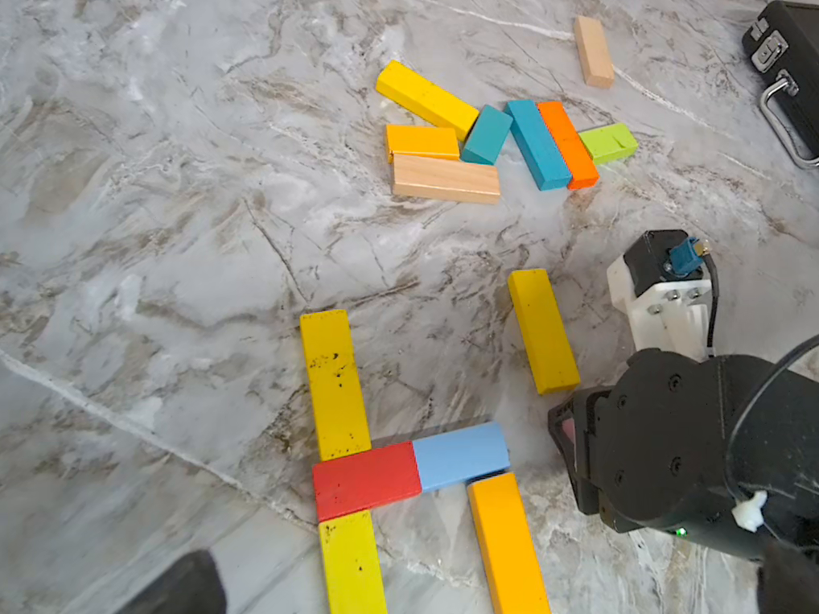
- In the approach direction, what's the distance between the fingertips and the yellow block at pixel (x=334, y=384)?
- Around 20.8 cm to go.
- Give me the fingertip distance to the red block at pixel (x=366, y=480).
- 24.2 cm, roughly.
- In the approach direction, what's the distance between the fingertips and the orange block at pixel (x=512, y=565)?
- 14.9 cm along the approach axis.
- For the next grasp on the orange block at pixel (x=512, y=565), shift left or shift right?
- The answer is right.
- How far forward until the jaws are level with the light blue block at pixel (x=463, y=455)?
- That'd be 19.2 cm.
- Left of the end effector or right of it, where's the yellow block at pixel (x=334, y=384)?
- Looks like left.
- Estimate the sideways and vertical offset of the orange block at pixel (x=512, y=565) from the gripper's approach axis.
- Shift 1.5 cm right and 20.3 cm down.
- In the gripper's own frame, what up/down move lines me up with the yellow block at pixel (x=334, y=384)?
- The gripper should go 12.5 cm down.
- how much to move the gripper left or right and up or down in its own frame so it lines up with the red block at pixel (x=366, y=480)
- It's 7.1 cm left and 15.9 cm down.
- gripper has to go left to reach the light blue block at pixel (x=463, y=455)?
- yes
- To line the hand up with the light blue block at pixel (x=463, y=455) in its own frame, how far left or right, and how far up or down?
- You'd move 1.5 cm left and 16.4 cm down.
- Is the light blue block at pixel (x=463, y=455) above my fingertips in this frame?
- Yes.
